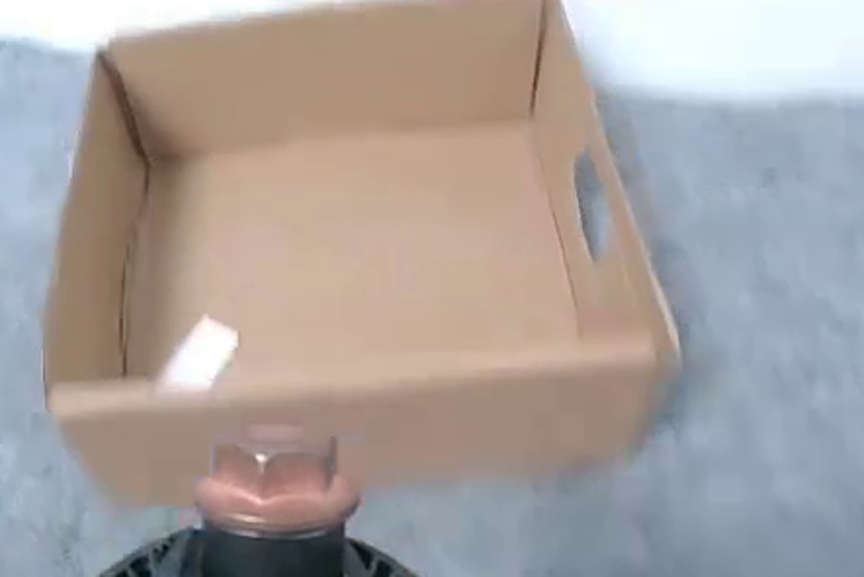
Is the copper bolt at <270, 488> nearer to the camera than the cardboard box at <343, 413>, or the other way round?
The copper bolt
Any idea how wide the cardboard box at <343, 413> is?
About 199 mm
